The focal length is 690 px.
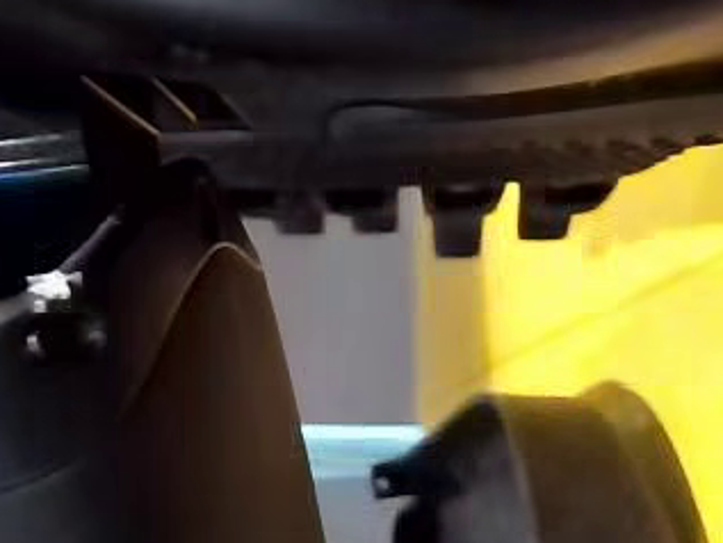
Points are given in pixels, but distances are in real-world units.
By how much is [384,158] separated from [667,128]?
0.105ft

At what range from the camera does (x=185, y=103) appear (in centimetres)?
7.4

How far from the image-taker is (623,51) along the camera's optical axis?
64 mm

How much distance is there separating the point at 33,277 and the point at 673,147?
7.1 centimetres

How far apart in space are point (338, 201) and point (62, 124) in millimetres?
43

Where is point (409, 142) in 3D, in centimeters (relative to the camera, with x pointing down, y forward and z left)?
(-1.5, 8.2, -0.6)

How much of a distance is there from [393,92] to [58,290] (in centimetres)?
3.7

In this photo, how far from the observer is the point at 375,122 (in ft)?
0.253

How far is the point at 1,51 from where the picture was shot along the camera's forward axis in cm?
6.2

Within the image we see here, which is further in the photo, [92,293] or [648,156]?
[648,156]

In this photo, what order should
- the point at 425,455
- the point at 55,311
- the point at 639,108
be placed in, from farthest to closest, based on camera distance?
the point at 425,455, the point at 639,108, the point at 55,311

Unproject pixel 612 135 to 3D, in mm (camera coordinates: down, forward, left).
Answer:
(-16, 81, -29)

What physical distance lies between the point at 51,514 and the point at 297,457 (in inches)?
1.46

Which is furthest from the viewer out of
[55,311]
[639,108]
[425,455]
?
[425,455]

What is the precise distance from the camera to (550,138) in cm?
8.2

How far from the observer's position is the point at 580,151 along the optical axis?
85 millimetres

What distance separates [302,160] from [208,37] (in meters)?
0.028

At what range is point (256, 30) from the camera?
0.196 feet

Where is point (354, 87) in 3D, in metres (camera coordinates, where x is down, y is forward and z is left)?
(-0.018, 0.068, 0.001)

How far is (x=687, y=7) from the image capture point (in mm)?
60

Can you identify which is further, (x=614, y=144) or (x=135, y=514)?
(x=614, y=144)

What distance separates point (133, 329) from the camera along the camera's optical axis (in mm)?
59
